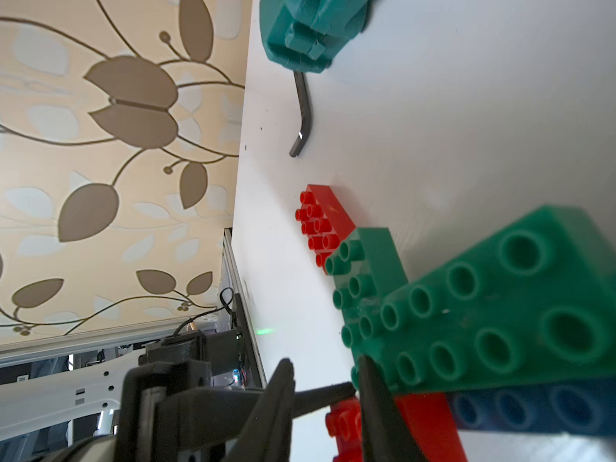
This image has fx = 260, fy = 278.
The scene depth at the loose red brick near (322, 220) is 0.167 metres.
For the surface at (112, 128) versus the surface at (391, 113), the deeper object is the surface at (112, 128).
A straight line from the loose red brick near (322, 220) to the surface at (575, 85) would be 0.122 metres long.
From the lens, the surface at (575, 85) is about 0.072 metres away.
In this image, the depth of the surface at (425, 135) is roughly 0.117 metres.
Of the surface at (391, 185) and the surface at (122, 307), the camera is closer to the surface at (391, 185).
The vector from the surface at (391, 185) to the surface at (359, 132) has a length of 0.043 metres.
